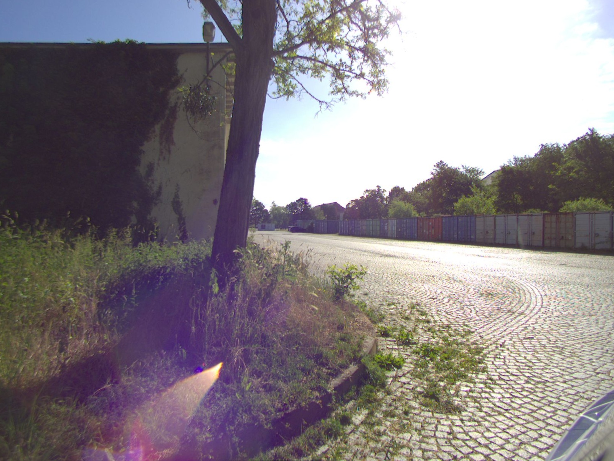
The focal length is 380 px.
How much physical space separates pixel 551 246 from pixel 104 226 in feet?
97.5

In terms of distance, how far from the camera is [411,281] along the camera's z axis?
10.3 meters

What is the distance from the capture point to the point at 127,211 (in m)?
8.96

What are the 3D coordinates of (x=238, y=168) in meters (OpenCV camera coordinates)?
(-0.89, -0.76, 4.87)

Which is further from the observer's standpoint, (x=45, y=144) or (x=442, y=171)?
(x=442, y=171)

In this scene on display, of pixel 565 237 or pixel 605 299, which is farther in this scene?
pixel 565 237

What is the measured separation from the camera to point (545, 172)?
5474 cm

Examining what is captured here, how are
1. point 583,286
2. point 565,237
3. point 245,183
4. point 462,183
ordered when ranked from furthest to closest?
point 462,183
point 565,237
point 583,286
point 245,183

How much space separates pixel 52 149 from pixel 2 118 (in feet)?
3.81

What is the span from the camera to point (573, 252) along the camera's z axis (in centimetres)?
2310

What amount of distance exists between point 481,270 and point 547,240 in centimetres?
1944

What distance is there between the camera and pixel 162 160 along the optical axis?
30.0ft

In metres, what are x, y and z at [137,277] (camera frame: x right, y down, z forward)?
(-2.25, 0.60, 4.94)

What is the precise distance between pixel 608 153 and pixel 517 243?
78.0ft

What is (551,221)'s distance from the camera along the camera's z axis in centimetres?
2896

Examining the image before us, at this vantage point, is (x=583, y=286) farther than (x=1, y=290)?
Yes

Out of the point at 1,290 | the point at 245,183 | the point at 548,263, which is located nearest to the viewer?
the point at 1,290

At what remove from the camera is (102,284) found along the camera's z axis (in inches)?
193

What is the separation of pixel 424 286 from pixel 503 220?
27554mm

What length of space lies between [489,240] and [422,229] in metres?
10.9

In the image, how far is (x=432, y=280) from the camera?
1053 centimetres

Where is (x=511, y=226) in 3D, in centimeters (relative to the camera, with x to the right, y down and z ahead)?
(1689, -30, 3254)

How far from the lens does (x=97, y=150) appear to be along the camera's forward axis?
860cm
